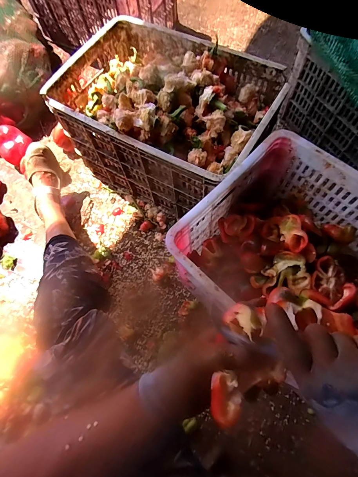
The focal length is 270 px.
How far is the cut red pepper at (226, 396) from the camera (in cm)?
27.9
